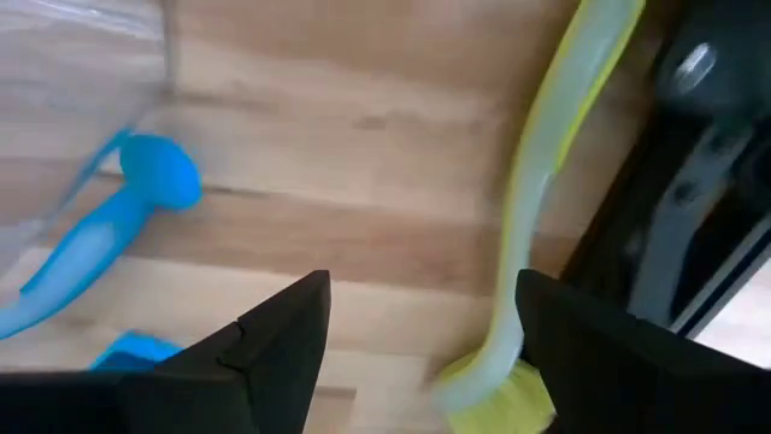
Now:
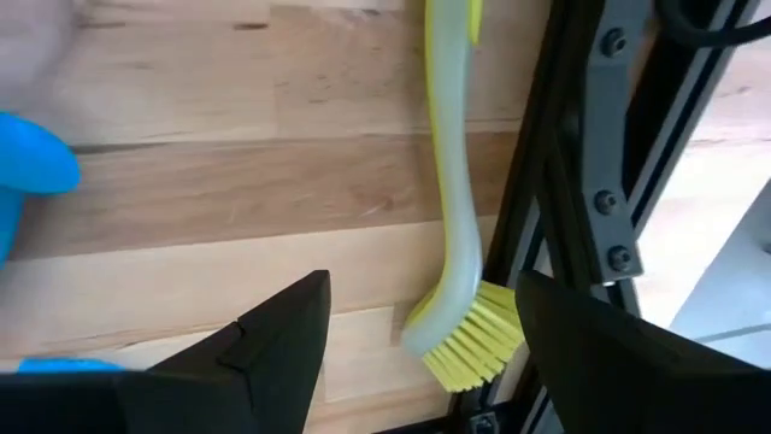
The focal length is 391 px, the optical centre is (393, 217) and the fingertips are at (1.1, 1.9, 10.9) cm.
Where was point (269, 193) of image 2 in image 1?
[347, 247]
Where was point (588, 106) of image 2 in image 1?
[651, 239]
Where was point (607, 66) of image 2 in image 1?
[676, 215]
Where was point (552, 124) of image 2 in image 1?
[614, 245]
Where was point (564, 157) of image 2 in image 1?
[619, 277]
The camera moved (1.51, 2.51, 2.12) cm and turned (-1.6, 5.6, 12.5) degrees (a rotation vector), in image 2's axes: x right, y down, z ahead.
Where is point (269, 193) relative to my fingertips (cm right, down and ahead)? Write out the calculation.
In image 1: (347, 247)
Lens distortion: small
Without the rotation = (347, 247) rotated by (1.6, -5.6, -12.5) degrees = (315, 250)
Parallax in y = 250 − 193 = 57 px
Pixels from centre = 250 − 217 = 33 px
Depth = (focal length × move down − pixels from centre × move ahead) / parallax = (391 × 2.51 − 33 × 2.12) / 57 = (981.41 − 69.96) / 57 = 911.45 / 57 = 16.0 cm
Right of the camera = (x − centre x) × depth / focal length = (269 − 393) × 16.0 / 391 = -5.1 cm
Down from the camera = (y − centre y) × depth / focal length = (193 − 217) × 16.0 / 391 = -1.0 cm
Offset = (right, down, depth) − fingertips = (-5.1, -1.0, 16.0) − (1.1, 1.9, 10.9) = (-6.2, -2.9, 5.1) cm
Between the fingers? no
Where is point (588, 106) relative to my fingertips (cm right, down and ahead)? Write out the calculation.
In image 1: (651, 239)
Lens distortion: small
Without the rotation = (651, 239) rotated by (1.6, -5.6, -12.5) degrees = (597, 178)
Parallax in y = 178 − 106 = 72 px
Pixels from centre = 178 − 217 = -39 px
Depth = (focal length × move down − pixels from centre × move ahead) / parallax = (391 × 2.51 − (-39) × 2.12) / 72 = (981.41 − (-82.68)) / 72 = 1064.09 / 72 = 14.8 cm
Right of the camera = (x − centre x) × depth / focal length = (588 − 393) × 14.8 / 391 = 7.4 cm
Down from the camera = (y − centre y) × depth / focal length = (106 − 217) × 14.8 / 391 = -4.2 cm
Offset = (right, down, depth) − fingertips = (7.4, -4.2, 14.8) − (1.1, 1.9, 10.9) = (6.3, -6.1, 3.9) cm
Between the fingers? no
